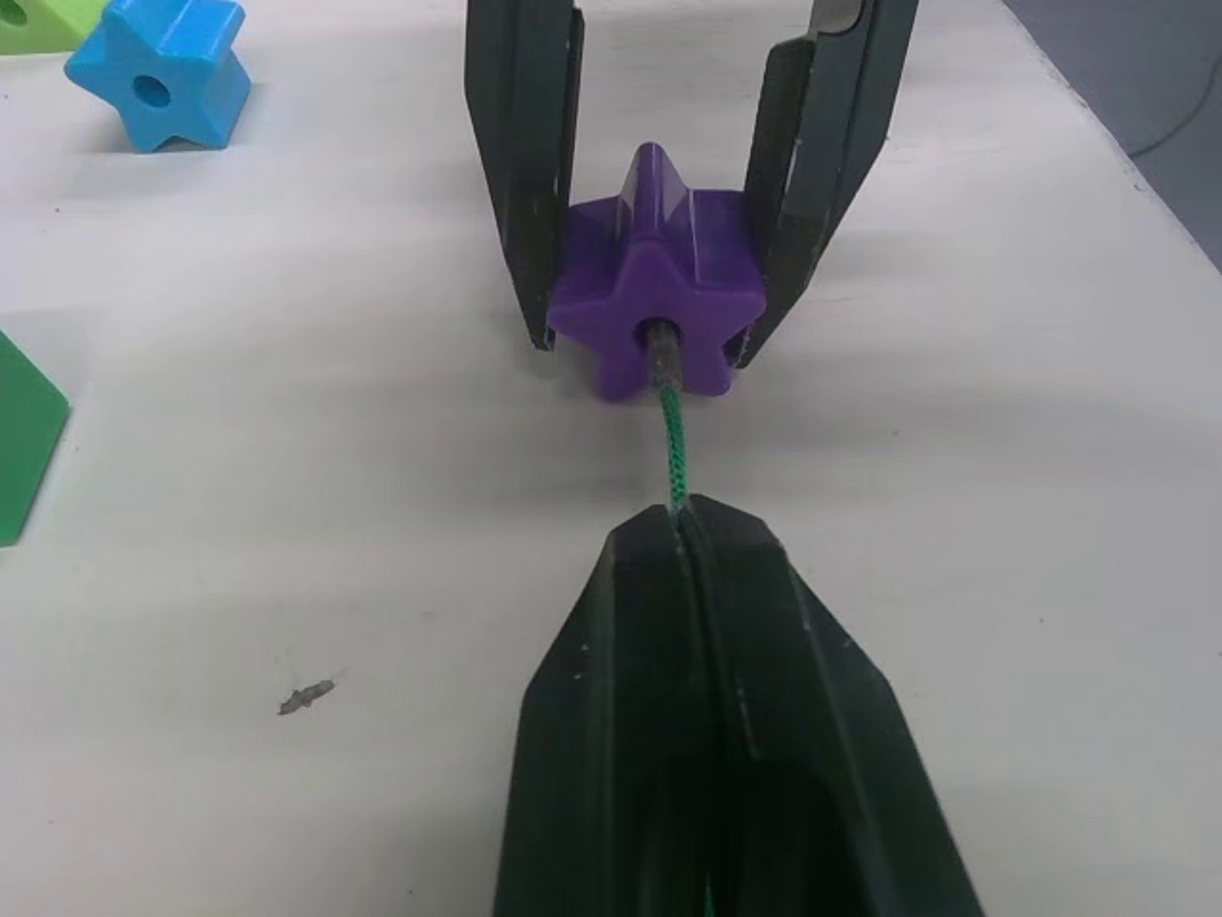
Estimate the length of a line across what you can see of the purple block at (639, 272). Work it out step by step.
Actual size ~ 3.3 cm
Endpoints: (564, 257), (764, 298)
Apparent size = sqrt((764 - 564)**2 + (298 - 257)**2) = 204 px
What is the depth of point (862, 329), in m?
0.137
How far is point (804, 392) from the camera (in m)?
0.129
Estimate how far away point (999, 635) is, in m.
0.103
